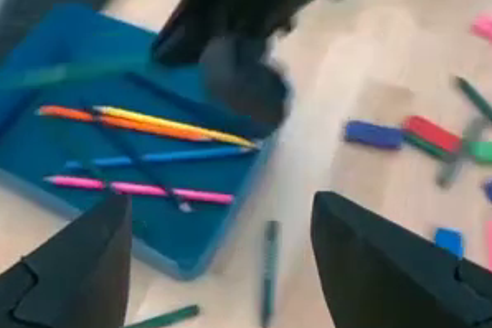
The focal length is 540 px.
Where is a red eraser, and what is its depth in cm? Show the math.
Pixel: (420, 127)
Opposite edges: (407, 120), (458, 147)
Size in the image = sqrt((458 - 407)**2 + (147 - 120)**2) = 58 px
True size ~ 4.9 cm
Distance from the camera = focal length * true size / size in the image = 540 * 4.9 / 58 = 45.6 cm
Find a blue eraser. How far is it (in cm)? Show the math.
Pixel: (382, 137)
Opposite edges: (345, 129), (401, 140)
Size in the image = sqrt((401 - 345)**2 + (140 - 129)**2) = 57 px
True size ~ 5.1 cm
Distance from the camera = focal length * true size / size in the image = 540 * 5.1 / 57 = 48.3 cm
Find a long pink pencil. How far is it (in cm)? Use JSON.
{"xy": [63, 180], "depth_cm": 48.1}
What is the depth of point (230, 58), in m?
0.281
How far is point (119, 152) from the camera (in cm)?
50.0
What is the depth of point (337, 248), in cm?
9.3
